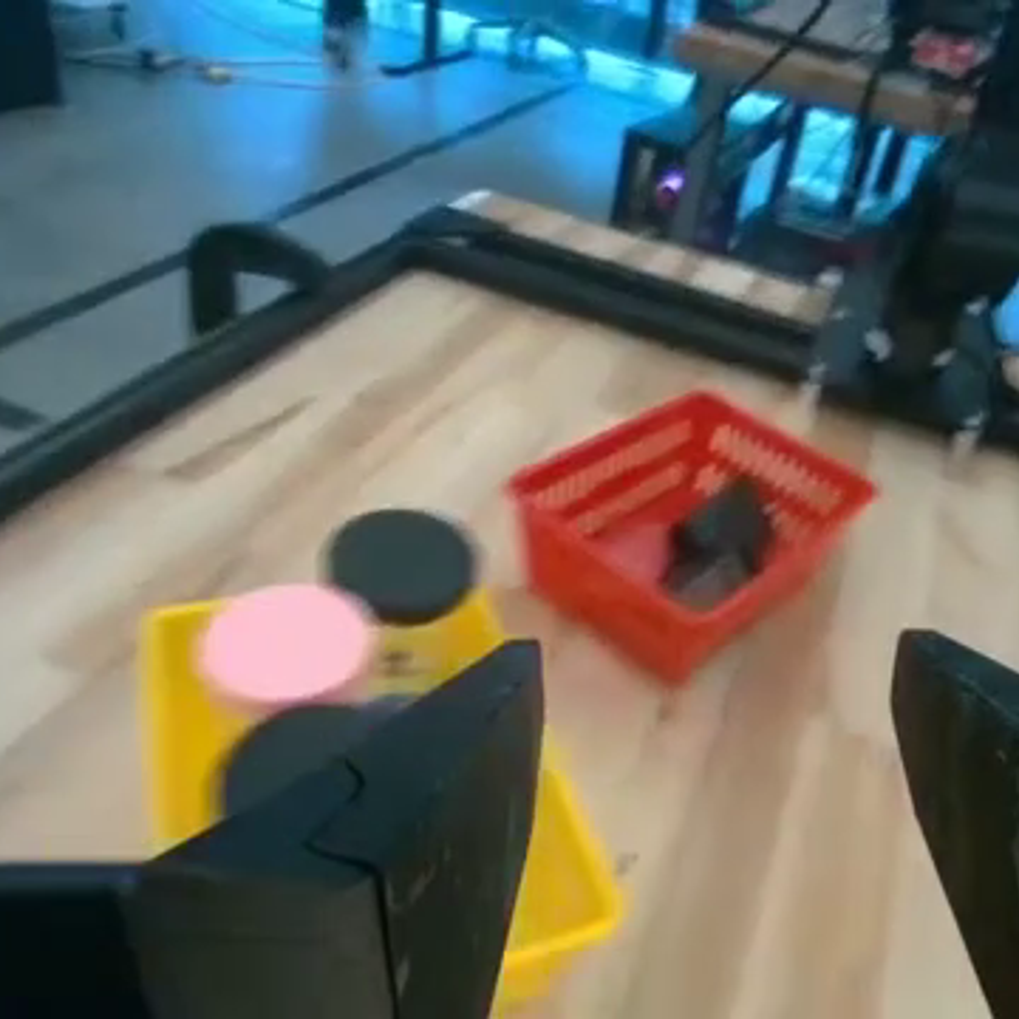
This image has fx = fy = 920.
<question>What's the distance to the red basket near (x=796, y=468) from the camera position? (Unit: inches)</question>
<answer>Around 18.6 in.</answer>
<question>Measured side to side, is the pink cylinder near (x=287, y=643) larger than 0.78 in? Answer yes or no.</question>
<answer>Yes</answer>
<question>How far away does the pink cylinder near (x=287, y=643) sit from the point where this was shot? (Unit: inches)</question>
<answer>I'd say 9.6 in.</answer>
